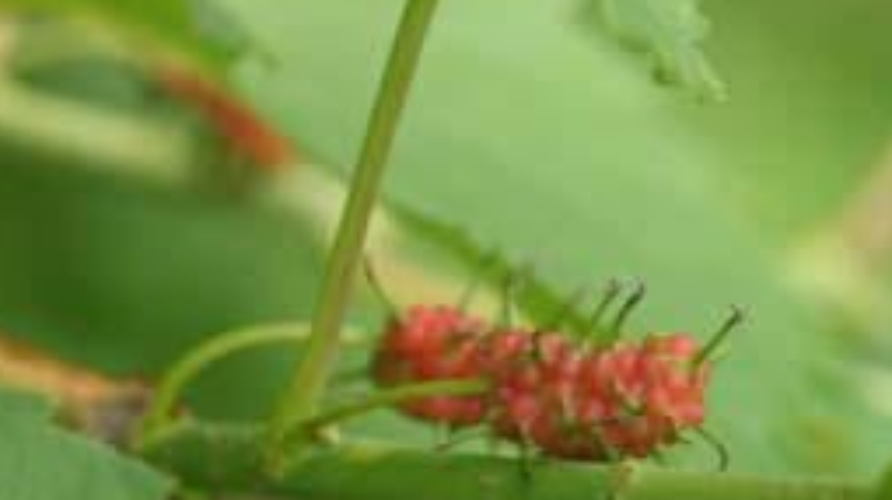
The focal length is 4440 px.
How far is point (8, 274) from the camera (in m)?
0.358
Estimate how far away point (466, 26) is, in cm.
30.3
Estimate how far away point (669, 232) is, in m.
0.278
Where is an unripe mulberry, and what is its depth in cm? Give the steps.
Location: (550, 386)
Edges: (376, 358), (704, 407)
Span in the image = √((704 - 376)² + (407 - 358)²) = 332 px
True span ≈ 1.5 cm
Depth = focal length · true span / span in the image = 4440 · 1.5 / 332 = 20.1 cm
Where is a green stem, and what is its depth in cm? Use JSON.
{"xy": [365, 187], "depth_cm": 20.2}
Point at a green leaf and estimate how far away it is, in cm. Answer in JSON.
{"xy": [508, 134], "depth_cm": 28.4}
